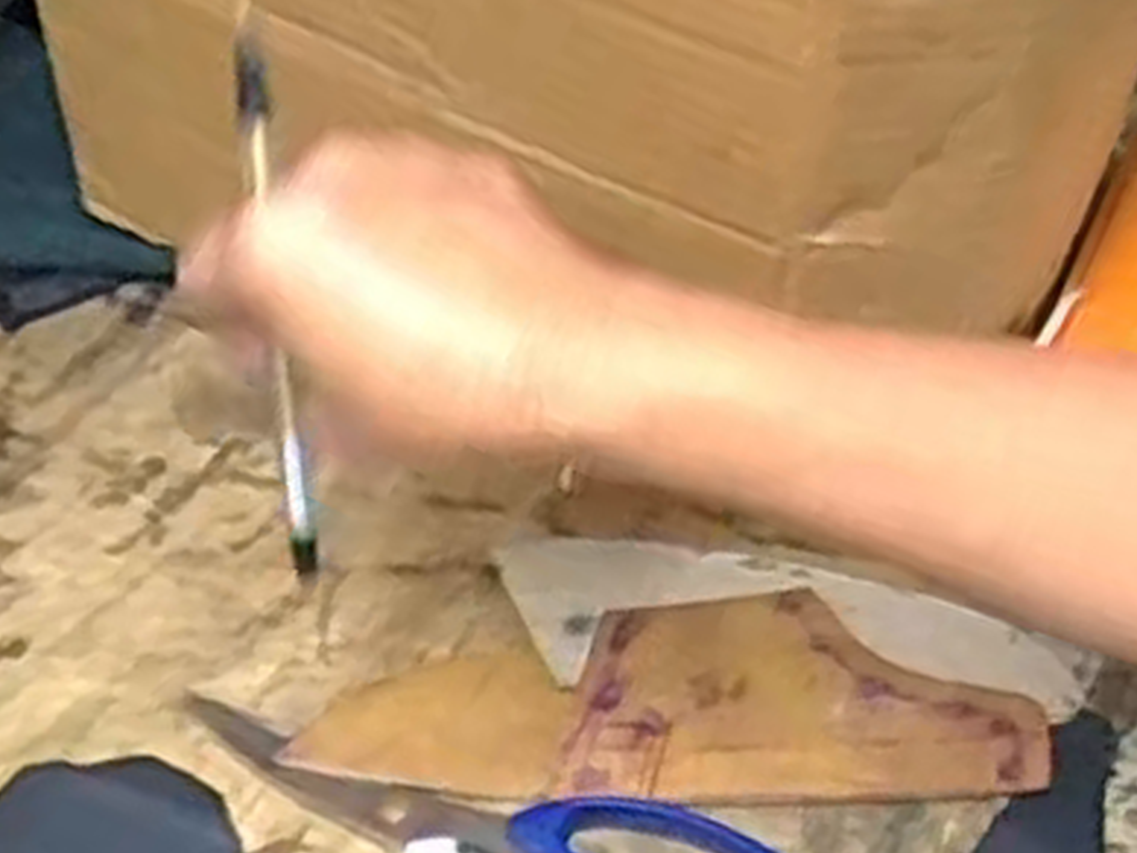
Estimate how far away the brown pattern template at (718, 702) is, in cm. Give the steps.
Opposite edges: (286, 750), (1053, 726)
Real span ~ 22.8 cm
Span in the image = sqrt((1053 - 286)**2 + (750 - 726)**2) = 767 px
Focal length ~ 1720 px
Depth = focal length * real span / span in the image = 1720 * 22.8 / 767 = 51.1 cm
